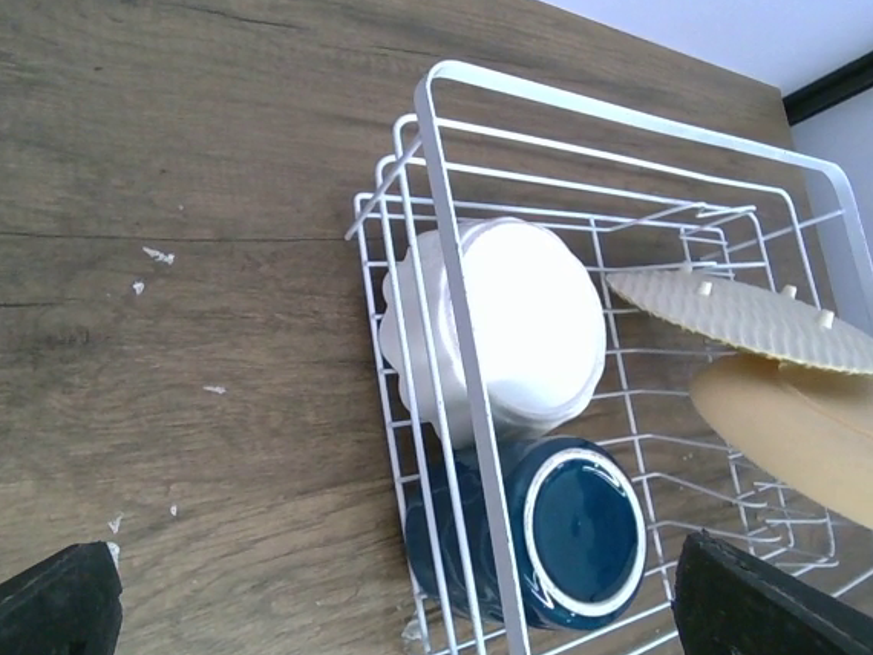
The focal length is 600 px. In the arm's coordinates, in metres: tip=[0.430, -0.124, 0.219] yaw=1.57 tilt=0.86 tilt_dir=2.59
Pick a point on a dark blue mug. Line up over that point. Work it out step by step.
Dark blue mug: pixel (575, 510)
Going straight down, the gripper lands at: (158, 542)
Gap right in the picture ≈ 0.155 m
Gap up in the picture ≈ 0.013 m
Picture right, in the arm's axes = (cos(yaw), sin(yaw)) = (cos(1.57), sin(1.57)) = (0.001, 1.000)
Picture up, in the arm's axes = (-sin(yaw), cos(yaw)) = (-1.000, 0.001)
Move = gap right × picture right + gap up × picture up = 0.155 × (0.001, 1.000) + 0.013 × (-1.000, 0.001) = (-0.013, 0.155) m
New position = tip + move = (0.430, -0.124) + (-0.013, 0.155) = (0.417, 0.031) m
Length of the move = √((-0.013)² + 0.155²) = 0.156 m
Lined up before moving (within 0.02 m)? 0.156 ≥ 0.02, so no
